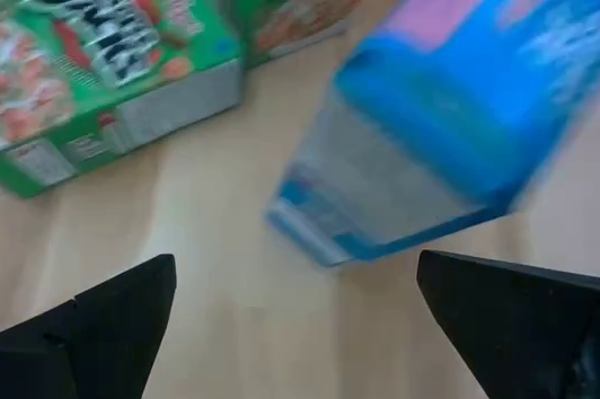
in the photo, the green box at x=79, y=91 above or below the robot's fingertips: Above.
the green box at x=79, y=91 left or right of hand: Left.
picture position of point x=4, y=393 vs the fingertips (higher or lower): Lower.
